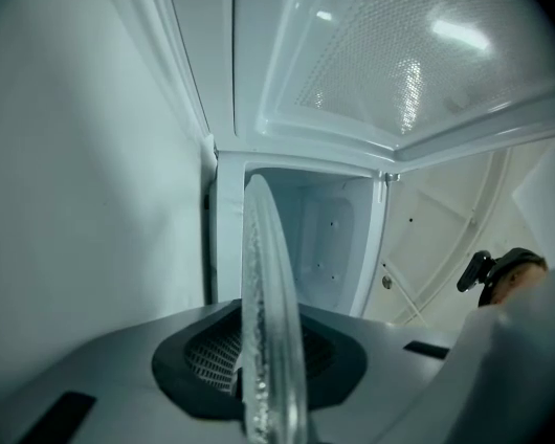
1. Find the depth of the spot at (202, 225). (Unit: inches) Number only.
6.9
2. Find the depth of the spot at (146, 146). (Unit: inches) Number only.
2.1
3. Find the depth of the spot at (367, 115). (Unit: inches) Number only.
3.8
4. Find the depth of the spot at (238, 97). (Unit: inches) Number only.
2.9
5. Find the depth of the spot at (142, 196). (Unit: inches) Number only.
2.3
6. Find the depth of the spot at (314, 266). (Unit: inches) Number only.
15.7
